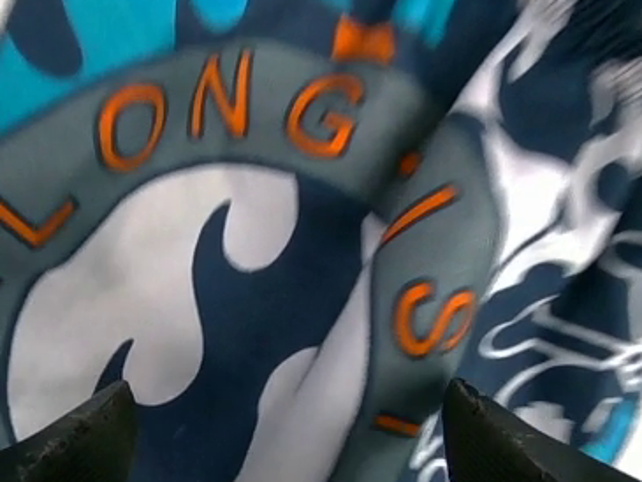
Question: How far is it from point column 641, row 435 over to point column 410, row 32? Report lengths in metres.
Answer: ~0.15 m.

Question: The round logo located at column 201, row 365 or point column 641, row 435, farther from camera?
Answer: Point column 641, row 435.

Question: Need depth of point column 428, row 419 from the camera. Report lengths in metres.
Answer: ~0.14 m.

Question: Depth reading at point column 533, row 44? Report lengths in metres.
Answer: ~0.15 m.

Question: Quick check: how far is point column 218, row 108 from the round logo located at column 201, row 365? Report lengths in metres.
Answer: ~0.06 m.

Question: What is the Euclidean distance between point column 180, row 401 and point column 317, row 375? Report lengths in metres.
Answer: ~0.04 m.

